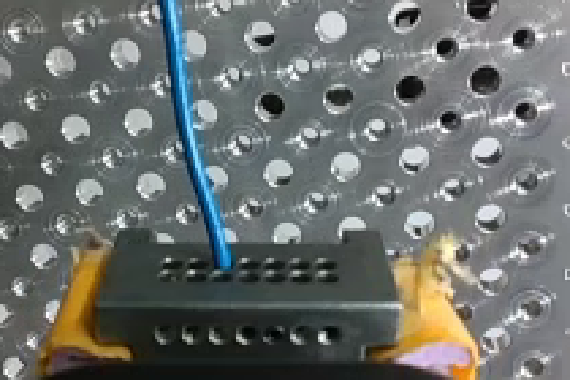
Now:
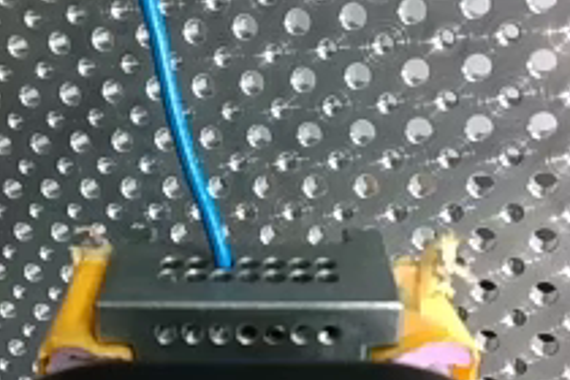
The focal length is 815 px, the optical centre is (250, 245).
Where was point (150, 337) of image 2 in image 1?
moved
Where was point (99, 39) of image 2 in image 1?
out of view
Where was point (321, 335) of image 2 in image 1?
moved
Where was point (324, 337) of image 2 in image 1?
moved
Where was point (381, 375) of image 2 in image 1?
on the gripper
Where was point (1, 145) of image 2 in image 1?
out of view
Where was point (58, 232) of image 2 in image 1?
out of view
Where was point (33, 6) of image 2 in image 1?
out of view
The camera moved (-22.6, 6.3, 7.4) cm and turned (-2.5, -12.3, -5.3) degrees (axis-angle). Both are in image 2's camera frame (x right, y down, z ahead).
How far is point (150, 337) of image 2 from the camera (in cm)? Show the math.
Same point in image 1: it moved, so can't triangulate
Depth: about 11.2 cm
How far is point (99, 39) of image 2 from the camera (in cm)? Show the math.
Same point in image 1: out of view, so can't triangulate
Depth: about 32.0 cm
